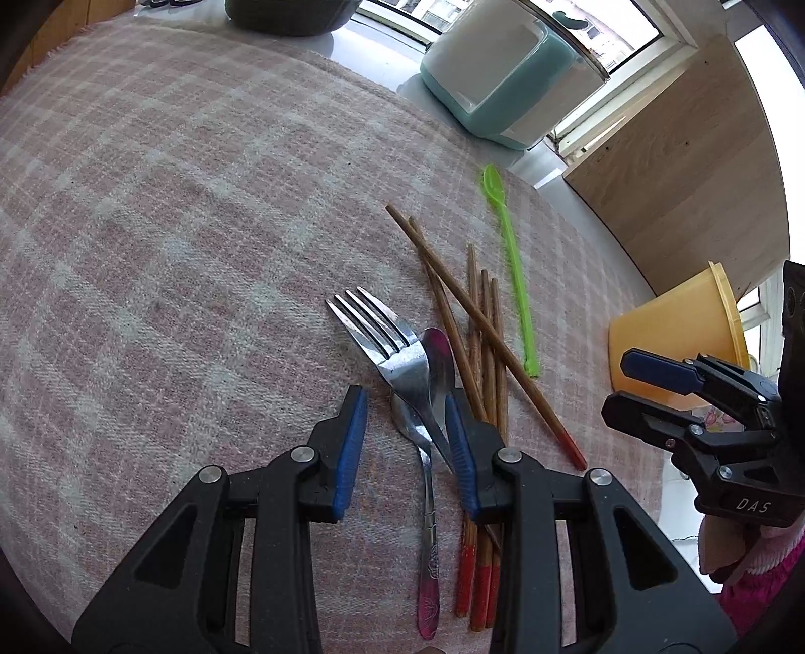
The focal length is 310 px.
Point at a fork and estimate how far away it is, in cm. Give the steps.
Pixel: (392, 346)
Opposite edges: (389, 385), (427, 357)
Size in pixels = √((427 − 389)² + (385 − 357)²) = 47 px
Real size ≈ 2.0 cm
Distance = focal length × real size ÷ size in pixels = 310 × 2.0 ÷ 47 = 13.2 cm
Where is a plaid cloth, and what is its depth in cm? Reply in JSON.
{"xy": [194, 184], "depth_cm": 11.5}
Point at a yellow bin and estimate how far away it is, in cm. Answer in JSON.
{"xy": [658, 325], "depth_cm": 20.9}
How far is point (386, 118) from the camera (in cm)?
20.3
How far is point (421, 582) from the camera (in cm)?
10.6
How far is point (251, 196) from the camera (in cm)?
13.0
